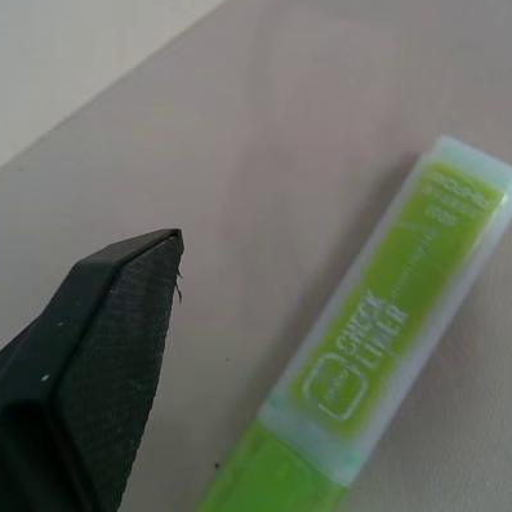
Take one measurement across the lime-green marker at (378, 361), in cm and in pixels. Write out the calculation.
True size ≈ 2.5 cm
Edges: (316, 321), (413, 383)
Size in pixels = √((413 − 316)² + (383 − 321)²) = 115 px
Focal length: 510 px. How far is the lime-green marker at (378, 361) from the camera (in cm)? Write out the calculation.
Distance from the camera = focal length × true size ÷ size in pixels = 510 × 2.5 ÷ 115 = 11.1 cm
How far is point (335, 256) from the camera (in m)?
0.13
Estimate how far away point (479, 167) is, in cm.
11.8
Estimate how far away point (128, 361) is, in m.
0.07
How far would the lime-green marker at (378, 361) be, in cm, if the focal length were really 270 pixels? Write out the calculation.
Distance from the camera = focal length × true size ÷ size in pixels = 270 × 2.5 ÷ 115 = 5.9 cm
